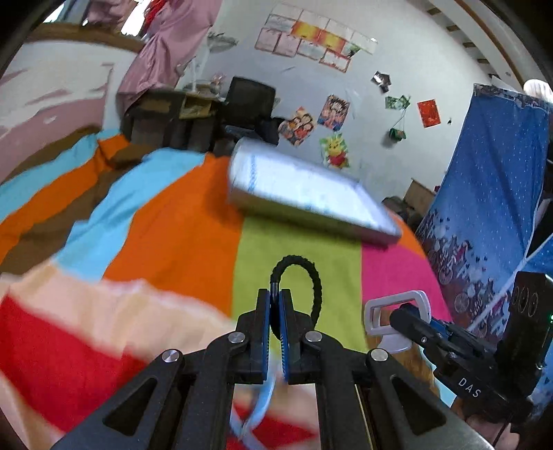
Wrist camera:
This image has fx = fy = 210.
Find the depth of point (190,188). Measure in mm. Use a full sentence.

Point (190,188) appears at a camera distance of 325 mm.

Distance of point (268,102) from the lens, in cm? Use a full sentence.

Measured from the camera, point (268,102) is 164.1 cm away.

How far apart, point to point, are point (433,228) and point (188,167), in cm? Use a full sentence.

A straight line from point (433,228) to point (188,167) would be 128.4 cm long.

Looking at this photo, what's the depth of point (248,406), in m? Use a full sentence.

Point (248,406) has a depth from the camera of 0.155 m.

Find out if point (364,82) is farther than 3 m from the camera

no

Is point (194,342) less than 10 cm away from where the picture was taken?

no

